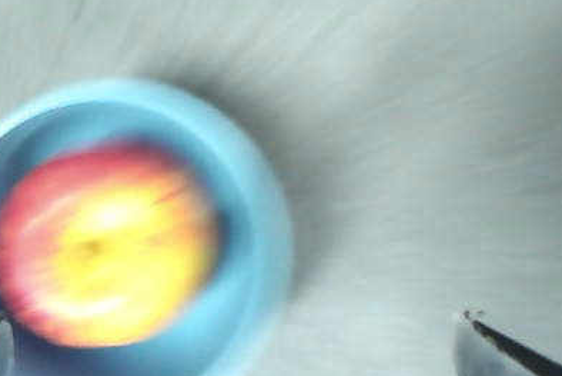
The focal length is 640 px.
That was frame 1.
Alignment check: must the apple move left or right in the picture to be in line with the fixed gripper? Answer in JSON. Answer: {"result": "right"}
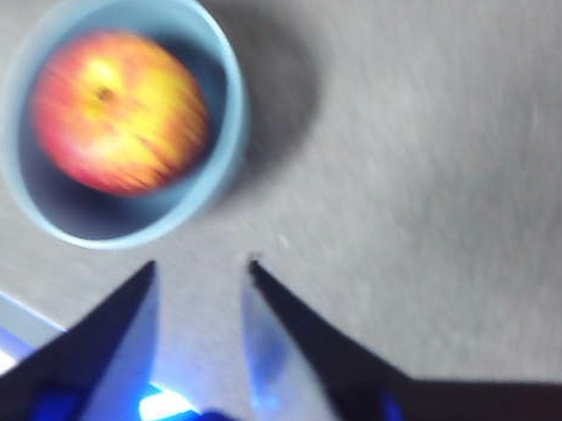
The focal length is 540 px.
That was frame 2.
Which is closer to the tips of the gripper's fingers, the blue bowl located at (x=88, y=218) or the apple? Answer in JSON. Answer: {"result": "apple"}
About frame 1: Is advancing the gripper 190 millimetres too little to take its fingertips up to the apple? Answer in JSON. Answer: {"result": false}
